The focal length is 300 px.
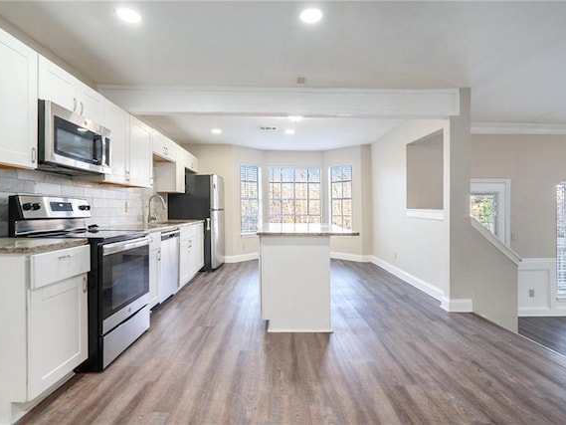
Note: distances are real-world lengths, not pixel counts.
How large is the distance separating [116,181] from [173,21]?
1.60 m

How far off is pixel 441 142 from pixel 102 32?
15.4 ft

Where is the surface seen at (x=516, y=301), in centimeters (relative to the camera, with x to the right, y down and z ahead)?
(282, 107, 353)

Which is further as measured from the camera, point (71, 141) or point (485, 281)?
point (485, 281)

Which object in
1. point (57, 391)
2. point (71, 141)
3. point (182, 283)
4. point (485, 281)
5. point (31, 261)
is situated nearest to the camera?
point (31, 261)

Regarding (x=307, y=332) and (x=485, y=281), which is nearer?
(x=307, y=332)

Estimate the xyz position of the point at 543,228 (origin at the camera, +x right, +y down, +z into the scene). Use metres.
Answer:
(4.35, 0.27, 4.87)

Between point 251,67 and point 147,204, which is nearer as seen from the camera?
point 251,67

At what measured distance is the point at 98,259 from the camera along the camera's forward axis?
2.10m

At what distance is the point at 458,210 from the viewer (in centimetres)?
339

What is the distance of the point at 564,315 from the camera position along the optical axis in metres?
4.85

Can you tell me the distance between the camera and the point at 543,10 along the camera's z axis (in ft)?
6.59

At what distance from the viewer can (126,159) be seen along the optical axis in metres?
3.17

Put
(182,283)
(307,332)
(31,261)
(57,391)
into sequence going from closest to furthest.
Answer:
1. (31,261)
2. (57,391)
3. (307,332)
4. (182,283)

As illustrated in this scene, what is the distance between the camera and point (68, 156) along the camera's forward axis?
2228mm

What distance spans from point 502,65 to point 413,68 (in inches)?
33.7

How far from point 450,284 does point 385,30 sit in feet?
9.02

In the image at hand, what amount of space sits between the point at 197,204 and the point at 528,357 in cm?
476

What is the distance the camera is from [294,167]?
715cm

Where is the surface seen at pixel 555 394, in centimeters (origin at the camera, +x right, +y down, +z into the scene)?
(173, 115, 185)

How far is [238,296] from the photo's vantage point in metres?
3.98

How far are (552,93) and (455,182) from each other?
5.56ft

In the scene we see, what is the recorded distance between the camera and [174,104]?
3350 millimetres
